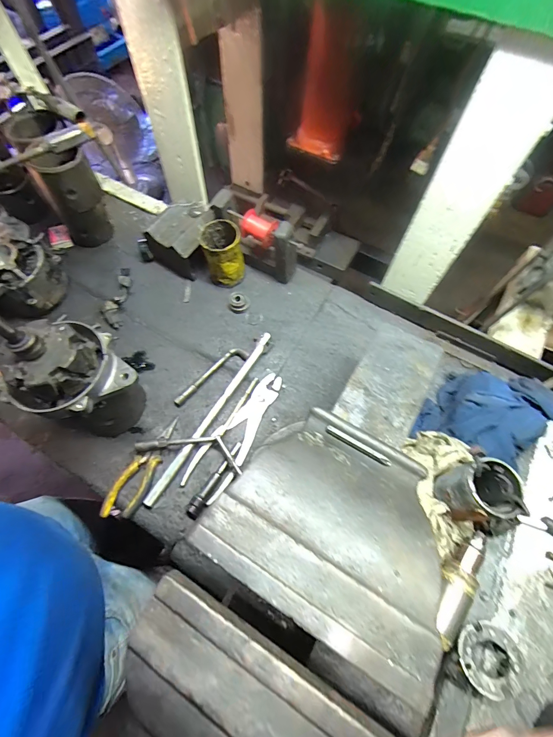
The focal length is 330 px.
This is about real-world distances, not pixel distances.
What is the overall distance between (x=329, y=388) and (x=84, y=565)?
437mm

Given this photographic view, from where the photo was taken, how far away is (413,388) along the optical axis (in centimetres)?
44.7

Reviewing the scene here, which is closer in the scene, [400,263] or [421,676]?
[421,676]

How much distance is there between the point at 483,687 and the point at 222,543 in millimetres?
402

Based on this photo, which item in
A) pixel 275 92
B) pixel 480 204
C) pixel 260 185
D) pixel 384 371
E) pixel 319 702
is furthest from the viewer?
pixel 260 185

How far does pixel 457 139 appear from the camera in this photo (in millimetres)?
488

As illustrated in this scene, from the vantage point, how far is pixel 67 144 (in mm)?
507

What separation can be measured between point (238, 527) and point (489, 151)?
24.10 inches

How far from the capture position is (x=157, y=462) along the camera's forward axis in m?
0.535

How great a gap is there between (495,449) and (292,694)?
44.1 cm

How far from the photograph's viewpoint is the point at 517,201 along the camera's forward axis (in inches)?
77.42

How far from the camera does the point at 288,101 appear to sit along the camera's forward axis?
93.6 centimetres

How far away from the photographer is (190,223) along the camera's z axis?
0.679 metres

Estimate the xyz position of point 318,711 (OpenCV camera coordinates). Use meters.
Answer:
(0.027, 0.226, 0.214)

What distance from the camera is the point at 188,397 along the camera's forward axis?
594 mm

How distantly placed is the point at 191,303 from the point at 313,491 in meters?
0.509

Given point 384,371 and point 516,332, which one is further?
point 516,332

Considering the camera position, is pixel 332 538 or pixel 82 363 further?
pixel 82 363

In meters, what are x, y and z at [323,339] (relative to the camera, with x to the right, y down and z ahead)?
(0.095, -0.058, 0.663)

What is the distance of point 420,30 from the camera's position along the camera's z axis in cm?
63.1

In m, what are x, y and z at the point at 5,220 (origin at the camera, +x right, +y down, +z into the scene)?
(-0.612, -0.336, 0.736)

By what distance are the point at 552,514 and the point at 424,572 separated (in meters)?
0.377

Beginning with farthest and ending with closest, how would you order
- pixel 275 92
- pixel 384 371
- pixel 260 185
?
pixel 260 185 > pixel 275 92 > pixel 384 371
